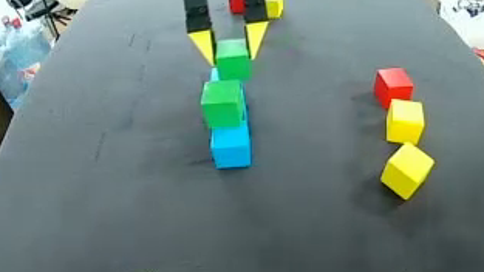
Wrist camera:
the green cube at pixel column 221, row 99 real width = 34 mm
